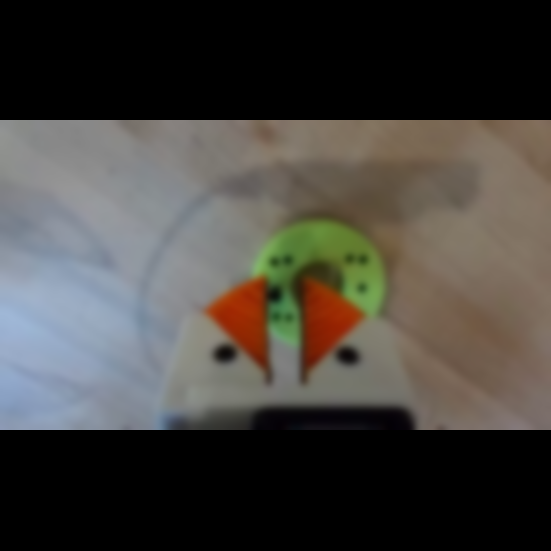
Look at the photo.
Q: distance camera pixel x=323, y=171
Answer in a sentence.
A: In this image, the depth of pixel x=323, y=171 is roughly 206 mm.
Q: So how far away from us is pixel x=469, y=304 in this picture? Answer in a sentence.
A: Pixel x=469, y=304 appears at a camera distance of 227 mm.
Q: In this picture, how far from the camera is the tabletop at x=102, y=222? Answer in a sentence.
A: The camera is separated from the tabletop at x=102, y=222 by 216 mm.
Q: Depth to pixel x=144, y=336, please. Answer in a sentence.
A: In this image, the depth of pixel x=144, y=336 is roughly 238 mm.
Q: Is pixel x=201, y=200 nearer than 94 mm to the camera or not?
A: no
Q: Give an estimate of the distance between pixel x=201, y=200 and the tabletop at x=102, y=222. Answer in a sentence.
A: distance from pixel x=201, y=200 to the tabletop at x=102, y=222 is roughly 71 mm
